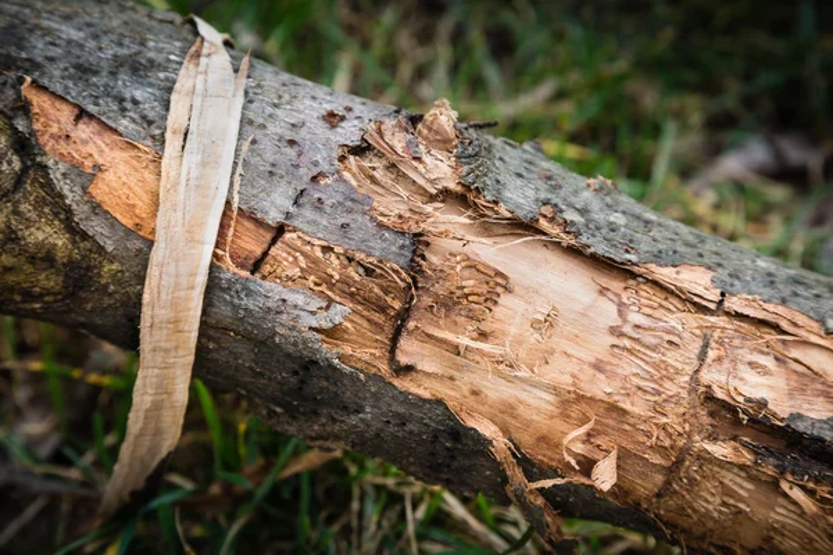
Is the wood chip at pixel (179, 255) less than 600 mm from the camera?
yep
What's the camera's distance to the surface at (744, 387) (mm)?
The z-distance from the camera to the surface at (744, 387) is 297 mm.
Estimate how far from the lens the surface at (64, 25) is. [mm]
Measured from the camera, the surface at (64, 25) is 325 mm away.
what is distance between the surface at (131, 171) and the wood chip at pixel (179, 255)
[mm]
The distance from the surface at (131, 171) to the wood chip at pixel (179, 255) is 35 mm.
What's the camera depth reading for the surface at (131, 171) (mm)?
The camera sees the surface at (131, 171) at a depth of 301 mm.
